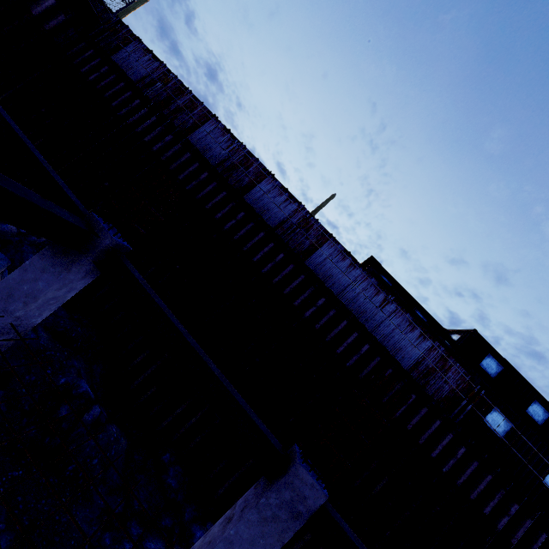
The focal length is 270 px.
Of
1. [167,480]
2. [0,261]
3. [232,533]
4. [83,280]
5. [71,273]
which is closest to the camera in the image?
[232,533]

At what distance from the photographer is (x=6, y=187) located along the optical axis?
289 cm

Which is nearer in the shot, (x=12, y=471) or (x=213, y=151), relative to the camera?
(x=12, y=471)

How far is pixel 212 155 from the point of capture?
12625 millimetres

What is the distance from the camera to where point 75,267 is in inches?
171

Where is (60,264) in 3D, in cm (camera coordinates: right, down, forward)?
(-340, -16, 436)

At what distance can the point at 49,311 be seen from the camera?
15.6ft

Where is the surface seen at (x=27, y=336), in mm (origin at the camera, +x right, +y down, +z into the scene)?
(-5405, 1363, 6016)

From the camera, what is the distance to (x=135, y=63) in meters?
13.5

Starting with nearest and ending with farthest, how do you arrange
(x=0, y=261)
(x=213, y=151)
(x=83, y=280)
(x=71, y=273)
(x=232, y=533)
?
1. (x=232, y=533)
2. (x=71, y=273)
3. (x=83, y=280)
4. (x=0, y=261)
5. (x=213, y=151)

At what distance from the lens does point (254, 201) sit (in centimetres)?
1222

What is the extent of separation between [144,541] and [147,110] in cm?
1271

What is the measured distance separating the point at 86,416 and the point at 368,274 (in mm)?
10371

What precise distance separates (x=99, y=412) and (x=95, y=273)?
3.75 meters

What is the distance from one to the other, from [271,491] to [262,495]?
0.60ft

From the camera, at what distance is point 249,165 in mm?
12562

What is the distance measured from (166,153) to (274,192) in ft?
15.2

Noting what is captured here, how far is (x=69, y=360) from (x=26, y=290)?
337 cm

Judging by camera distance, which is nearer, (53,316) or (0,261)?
(0,261)

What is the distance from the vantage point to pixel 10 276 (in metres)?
4.32

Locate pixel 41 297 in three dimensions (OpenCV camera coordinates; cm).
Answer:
(-366, 36, 431)

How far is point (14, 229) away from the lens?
8.34 meters
